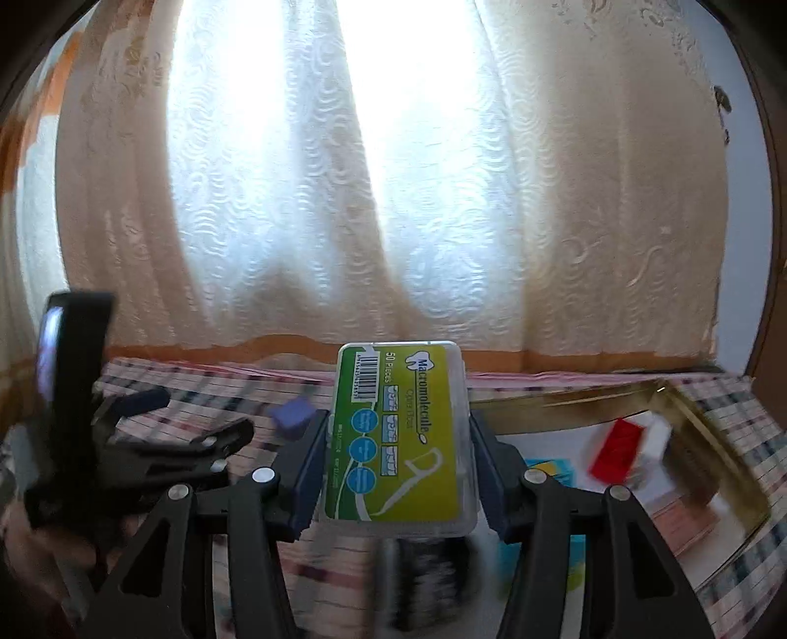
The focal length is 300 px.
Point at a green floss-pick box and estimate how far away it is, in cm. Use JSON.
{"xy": [400, 469], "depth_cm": 9.1}
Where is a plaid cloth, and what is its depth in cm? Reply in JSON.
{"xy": [326, 571], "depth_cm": 14.7}
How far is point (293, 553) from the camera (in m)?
0.16
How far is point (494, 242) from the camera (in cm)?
26.7
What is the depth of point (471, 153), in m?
0.23
